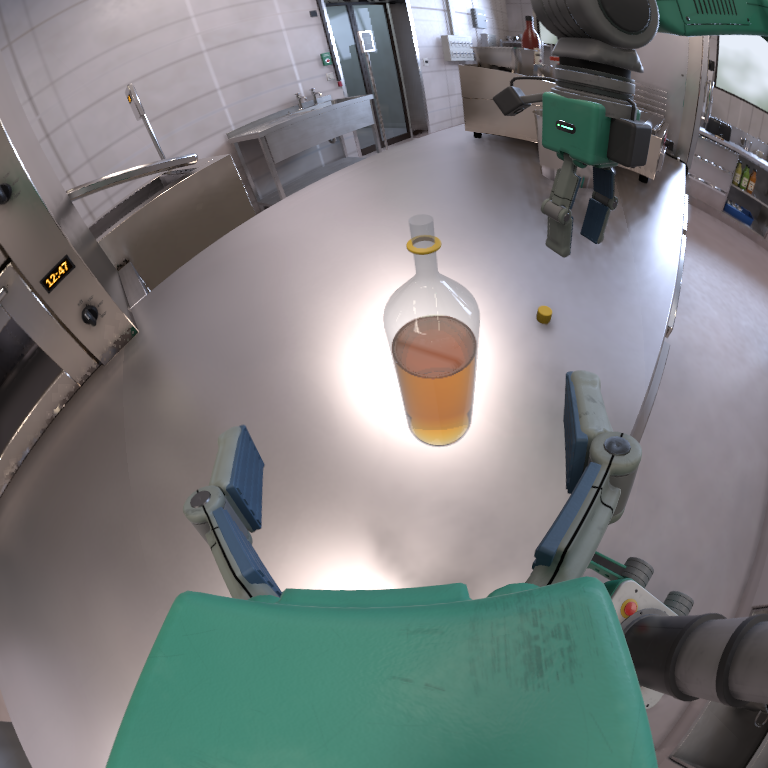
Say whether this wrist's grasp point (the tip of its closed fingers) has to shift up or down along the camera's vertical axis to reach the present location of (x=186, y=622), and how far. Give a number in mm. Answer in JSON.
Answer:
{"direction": "down", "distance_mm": 23}

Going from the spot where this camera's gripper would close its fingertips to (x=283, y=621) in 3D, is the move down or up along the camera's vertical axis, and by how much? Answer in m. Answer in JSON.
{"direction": "down", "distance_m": 0.018}

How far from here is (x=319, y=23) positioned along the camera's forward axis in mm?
1806

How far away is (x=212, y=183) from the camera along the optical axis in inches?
34.98

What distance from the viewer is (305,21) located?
1718 mm

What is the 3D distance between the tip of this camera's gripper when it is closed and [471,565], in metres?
0.171

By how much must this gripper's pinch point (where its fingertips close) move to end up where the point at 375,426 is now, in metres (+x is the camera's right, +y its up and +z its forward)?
(-0.015, -0.024, 0.188)

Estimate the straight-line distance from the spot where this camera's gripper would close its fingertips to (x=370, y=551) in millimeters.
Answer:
171

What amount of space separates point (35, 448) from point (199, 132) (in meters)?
2.815

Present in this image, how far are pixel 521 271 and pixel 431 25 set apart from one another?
496.7 cm

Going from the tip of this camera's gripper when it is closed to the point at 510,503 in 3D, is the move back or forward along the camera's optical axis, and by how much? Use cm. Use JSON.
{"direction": "forward", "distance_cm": 12.2}

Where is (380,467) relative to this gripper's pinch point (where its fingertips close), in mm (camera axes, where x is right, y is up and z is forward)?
(-10, -58, 163)

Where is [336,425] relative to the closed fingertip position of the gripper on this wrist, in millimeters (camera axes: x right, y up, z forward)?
(-54, -25, 196)

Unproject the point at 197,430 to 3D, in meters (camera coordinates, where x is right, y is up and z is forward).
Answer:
(-0.221, -0.055, 0.348)

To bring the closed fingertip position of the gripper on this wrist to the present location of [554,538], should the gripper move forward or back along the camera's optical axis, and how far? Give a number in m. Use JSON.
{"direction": "back", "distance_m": 0.071}

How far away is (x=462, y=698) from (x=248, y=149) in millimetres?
3385

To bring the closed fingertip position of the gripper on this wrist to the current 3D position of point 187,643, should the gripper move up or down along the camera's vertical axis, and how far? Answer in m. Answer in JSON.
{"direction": "down", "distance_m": 0.024}

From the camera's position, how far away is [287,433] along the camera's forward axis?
1.068 ft

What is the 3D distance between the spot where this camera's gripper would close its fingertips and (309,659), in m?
0.097

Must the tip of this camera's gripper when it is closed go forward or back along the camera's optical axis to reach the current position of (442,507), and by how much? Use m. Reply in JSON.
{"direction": "forward", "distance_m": 0.132}
